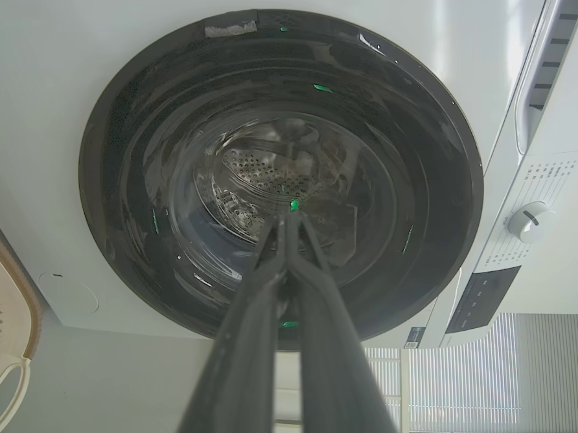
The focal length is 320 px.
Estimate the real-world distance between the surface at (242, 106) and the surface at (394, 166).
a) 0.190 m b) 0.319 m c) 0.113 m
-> a) 0.190 m
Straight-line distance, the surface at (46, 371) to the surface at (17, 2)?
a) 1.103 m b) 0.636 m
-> b) 0.636 m
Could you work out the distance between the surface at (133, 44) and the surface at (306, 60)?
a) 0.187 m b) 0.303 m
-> a) 0.187 m
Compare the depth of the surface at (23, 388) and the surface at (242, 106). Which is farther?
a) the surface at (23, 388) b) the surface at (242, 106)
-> a) the surface at (23, 388)
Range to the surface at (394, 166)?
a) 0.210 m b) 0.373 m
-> b) 0.373 m
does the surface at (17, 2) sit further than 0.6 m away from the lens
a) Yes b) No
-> b) No
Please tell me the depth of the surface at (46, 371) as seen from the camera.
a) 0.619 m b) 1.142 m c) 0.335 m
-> a) 0.619 m
